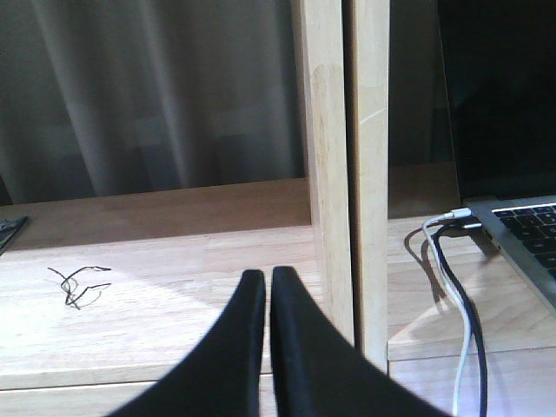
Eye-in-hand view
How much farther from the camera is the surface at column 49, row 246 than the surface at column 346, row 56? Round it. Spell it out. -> twenty-five centimetres
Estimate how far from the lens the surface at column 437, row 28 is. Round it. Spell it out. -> forty-five centimetres
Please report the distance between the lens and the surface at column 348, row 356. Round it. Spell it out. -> seven centimetres
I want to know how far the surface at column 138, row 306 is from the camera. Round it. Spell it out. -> thirty-seven centimetres
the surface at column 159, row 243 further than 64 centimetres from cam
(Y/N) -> N
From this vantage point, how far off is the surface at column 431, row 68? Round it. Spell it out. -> fifty-seven centimetres
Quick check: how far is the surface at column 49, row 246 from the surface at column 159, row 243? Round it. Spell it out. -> thirteen centimetres
